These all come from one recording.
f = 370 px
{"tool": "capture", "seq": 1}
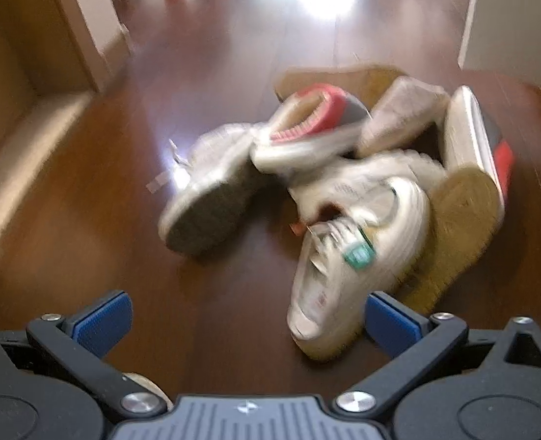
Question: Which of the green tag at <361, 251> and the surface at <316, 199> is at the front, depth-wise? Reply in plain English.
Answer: Comparing the green tag at <361, 251> with the surface at <316, 199>, the nearer to the camera is the green tag at <361, 251>.

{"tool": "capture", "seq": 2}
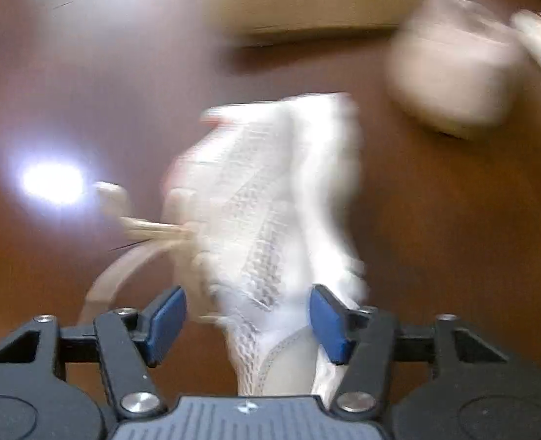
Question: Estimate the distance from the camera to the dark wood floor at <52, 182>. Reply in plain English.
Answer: The estimated depth of the dark wood floor at <52, 182> from the camera is 269 mm.

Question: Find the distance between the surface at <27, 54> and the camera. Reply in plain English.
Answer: By my estimate, the surface at <27, 54> is 334 mm from the camera.

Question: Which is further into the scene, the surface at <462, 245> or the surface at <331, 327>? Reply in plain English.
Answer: Of the surface at <462, 245> and the surface at <331, 327>, the one with the larger depth is the surface at <462, 245>.

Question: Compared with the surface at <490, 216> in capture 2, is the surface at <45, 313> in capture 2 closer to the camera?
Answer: yep

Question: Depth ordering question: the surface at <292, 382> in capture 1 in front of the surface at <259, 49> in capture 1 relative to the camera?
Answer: yep

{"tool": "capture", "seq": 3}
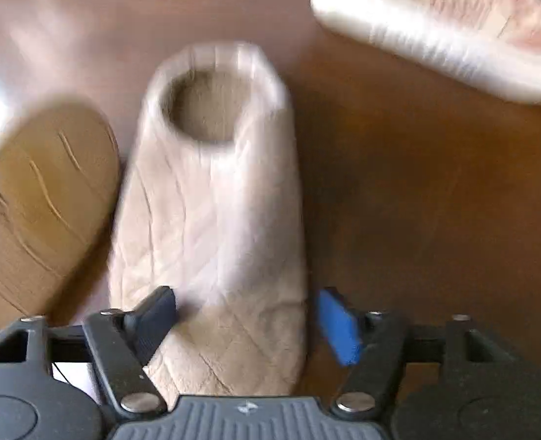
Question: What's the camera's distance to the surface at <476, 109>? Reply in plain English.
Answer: The z-distance from the camera to the surface at <476, 109> is 211 mm.

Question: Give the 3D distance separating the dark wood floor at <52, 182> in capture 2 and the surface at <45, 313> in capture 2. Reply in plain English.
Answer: Taking depth into account, the dark wood floor at <52, 182> in capture 2 and the surface at <45, 313> in capture 2 are 111 mm apart.

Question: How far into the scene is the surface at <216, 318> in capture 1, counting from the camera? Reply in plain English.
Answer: From where the picture was taken, the surface at <216, 318> in capture 1 is about 478 mm away.

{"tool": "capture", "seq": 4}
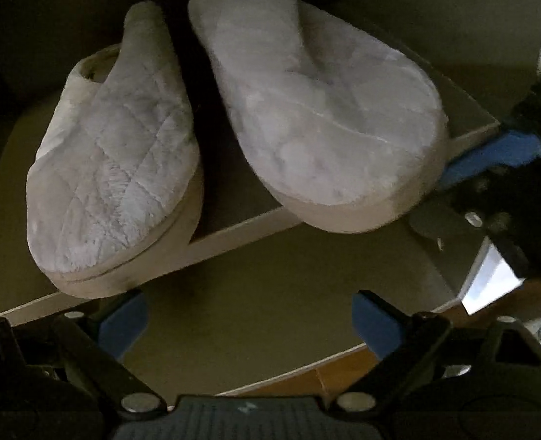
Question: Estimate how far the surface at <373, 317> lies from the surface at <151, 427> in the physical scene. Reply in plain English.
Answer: In the real scene, the surface at <151, 427> and the surface at <373, 317> are separated by 90 mm, point to point.

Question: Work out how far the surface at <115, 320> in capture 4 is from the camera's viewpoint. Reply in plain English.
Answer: Relative to the camera, the surface at <115, 320> in capture 4 sits at a depth of 109 mm.

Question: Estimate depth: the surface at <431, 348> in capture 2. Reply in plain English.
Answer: The scene depth at the surface at <431, 348> in capture 2 is 92 mm.

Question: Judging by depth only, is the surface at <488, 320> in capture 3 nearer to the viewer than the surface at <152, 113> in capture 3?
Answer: yep

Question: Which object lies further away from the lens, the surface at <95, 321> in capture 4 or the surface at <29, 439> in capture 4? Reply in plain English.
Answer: Depth comparison of the surface at <95, 321> in capture 4 and the surface at <29, 439> in capture 4: the farther is the surface at <95, 321> in capture 4.

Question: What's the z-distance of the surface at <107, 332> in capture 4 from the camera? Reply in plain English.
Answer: The distance between the lens and the surface at <107, 332> in capture 4 is 103 mm.

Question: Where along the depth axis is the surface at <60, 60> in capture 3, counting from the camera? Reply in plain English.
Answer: In camera coordinates, the surface at <60, 60> in capture 3 has a depth of 332 mm.

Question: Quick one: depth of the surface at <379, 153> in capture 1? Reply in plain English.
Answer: The depth of the surface at <379, 153> in capture 1 is 514 mm.

